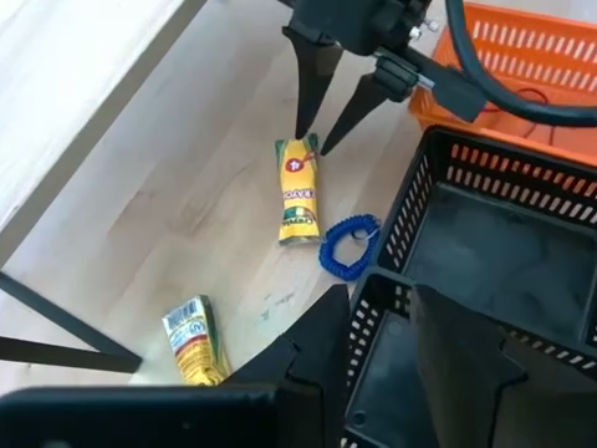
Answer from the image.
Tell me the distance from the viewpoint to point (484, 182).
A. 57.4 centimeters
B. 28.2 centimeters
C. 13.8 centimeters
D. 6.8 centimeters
B.
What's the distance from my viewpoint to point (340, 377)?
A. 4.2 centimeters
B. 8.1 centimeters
B.
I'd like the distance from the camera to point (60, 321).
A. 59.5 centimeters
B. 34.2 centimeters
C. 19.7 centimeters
B.
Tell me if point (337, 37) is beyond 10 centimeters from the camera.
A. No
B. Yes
B.
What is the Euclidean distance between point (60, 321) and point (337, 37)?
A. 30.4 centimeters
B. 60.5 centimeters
A.
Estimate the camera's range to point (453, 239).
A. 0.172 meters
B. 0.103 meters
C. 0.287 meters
C.
